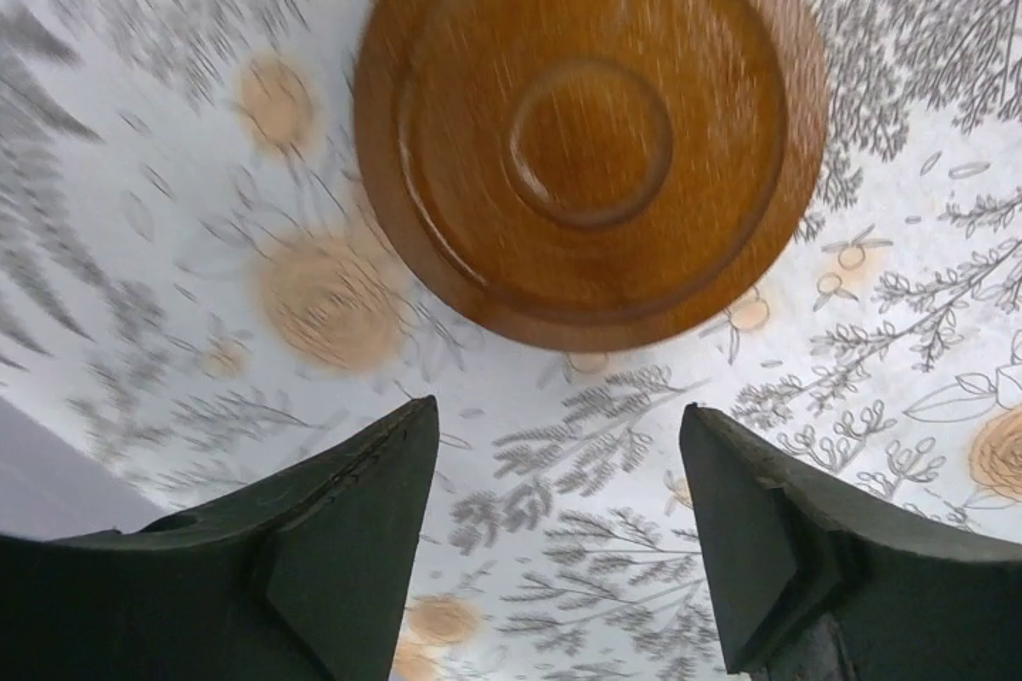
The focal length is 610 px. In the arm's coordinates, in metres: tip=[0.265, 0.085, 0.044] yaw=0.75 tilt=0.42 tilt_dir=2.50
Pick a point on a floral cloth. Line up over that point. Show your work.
Floral cloth: pixel (205, 322)
Where the gripper would land: (570, 359)
Error right in the picture ≈ -0.113 m
Error up in the picture ≈ 0.007 m
Picture right, in the arm's axes = (cos(yaw), sin(yaw)) = (cos(0.75), sin(0.75)) = (0.732, 0.682)
Picture up, in the arm's axes = (-sin(yaw), cos(yaw)) = (-0.682, 0.732)
Move = error right × picture right + error up × picture up = -0.113 × (0.732, 0.682) + 0.007 × (-0.682, 0.732) = (-0.087, -0.072) m
Target = tip + move = (0.265, 0.085) + (-0.087, -0.072) = (0.178, 0.013) m
Length of the move = √((-0.087)² + (-0.072)²) = 0.113 m
Lined up before the move (within 0.02 m)? 0.113 ≥ 0.02, so no
